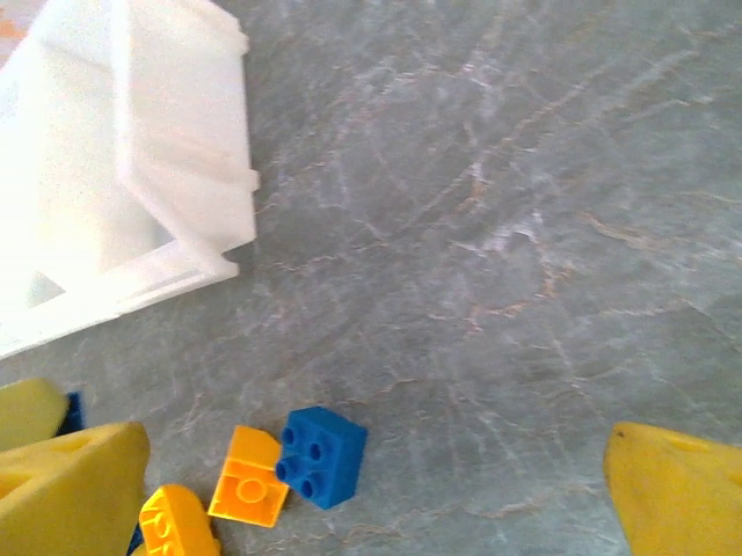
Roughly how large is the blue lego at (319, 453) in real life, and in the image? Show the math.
True size ~ 3.8 cm
Opposite edges: (310, 500), (329, 410)
Apparent size = sqrt((329 - 310)**2 + (500 - 410)**2) = 92 px
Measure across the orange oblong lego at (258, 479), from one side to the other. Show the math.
True size ~ 3.2 cm
Opposite edges: (223, 468), (288, 490)
Apparent size = sqrt((288 - 223)**2 + (490 - 468)**2) = 69 px
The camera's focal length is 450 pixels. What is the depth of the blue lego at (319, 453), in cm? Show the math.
Distance = focal length * true size / apparent size = 450 * 3.8 / 92 = 18.6 cm
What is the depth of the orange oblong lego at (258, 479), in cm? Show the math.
Distance = focal length * true size / apparent size = 450 * 3.2 / 69 = 20.9 cm
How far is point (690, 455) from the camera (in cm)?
7.5
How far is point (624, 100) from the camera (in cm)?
15.2
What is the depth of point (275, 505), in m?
0.22
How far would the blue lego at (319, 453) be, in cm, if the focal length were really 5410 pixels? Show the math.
Distance = focal length * true size / apparent size = 5410 * 3.8 / 92 = 223.5 cm
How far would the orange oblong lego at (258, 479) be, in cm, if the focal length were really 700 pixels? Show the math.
Distance = focal length * true size / apparent size = 700 * 3.2 / 69 = 32.5 cm
